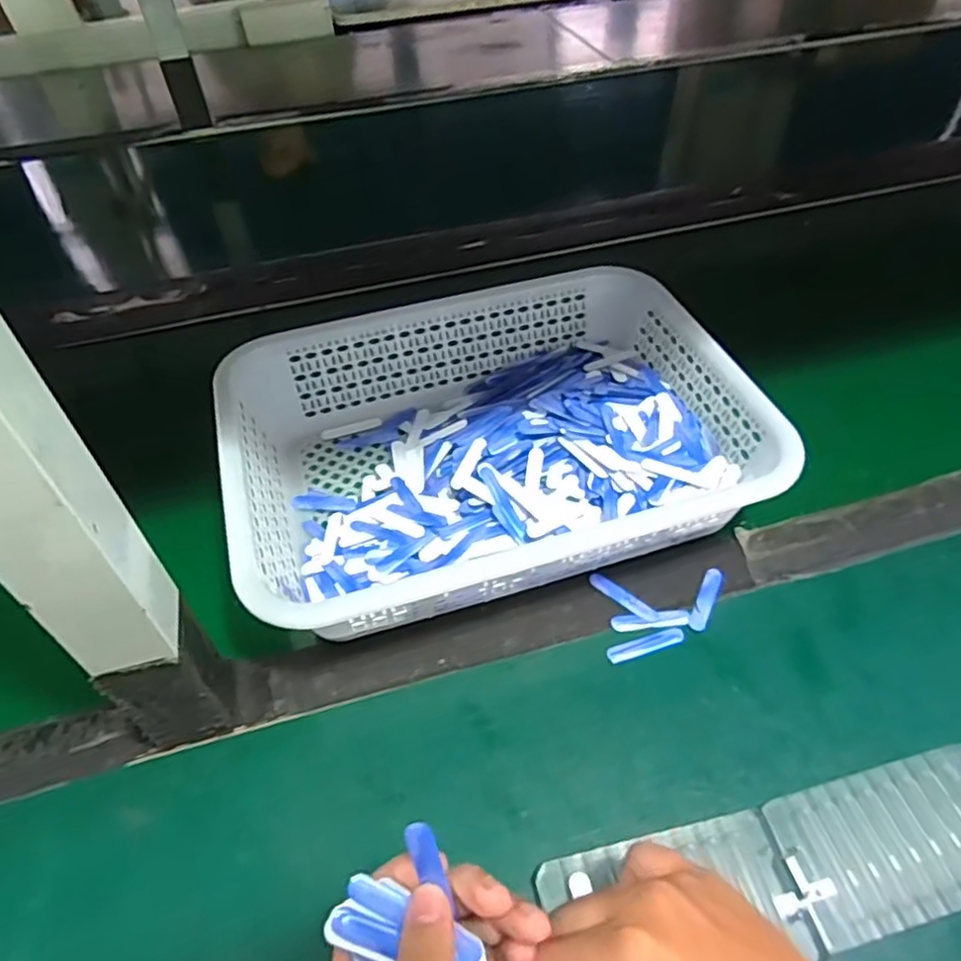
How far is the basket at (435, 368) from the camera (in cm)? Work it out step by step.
Edges: (226, 546), (793, 423)
Actual span ≈ 42.9 cm
Span in the image = √((793 - 226)² + (546 - 423)²) = 580 px
Focal length ≈ 680 px
Depth = focal length · actual span / span in the image = 680 · 42.9 / 580 = 50.3 cm
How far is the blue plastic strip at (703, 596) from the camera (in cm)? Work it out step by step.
Edges: (718, 569), (694, 631)
Actual span ≈ 4.4 cm
Span in the image = √((718 - 694)² + (631 - 569)²) = 66 px
Depth = focal length · actual span / span in the image = 680 · 4.4 / 66 = 45.3 cm
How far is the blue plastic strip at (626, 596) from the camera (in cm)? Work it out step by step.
Edges: (591, 575), (653, 619)
Actual span ≈ 5.0 cm
Span in the image = √((653 - 591)² + (619 - 575)²) = 76 px
Depth = focal length · actual span / span in the image = 680 · 5.0 / 76 = 44.7 cm
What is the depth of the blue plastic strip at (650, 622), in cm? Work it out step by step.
Edges: (610, 624), (689, 618)
Actual span ≈ 5.1 cm
Span in the image = √((689 - 610)² + (624 - 618)²) = 79 px
Depth = focal length · actual span / span in the image = 680 · 5.1 / 79 = 43.9 cm
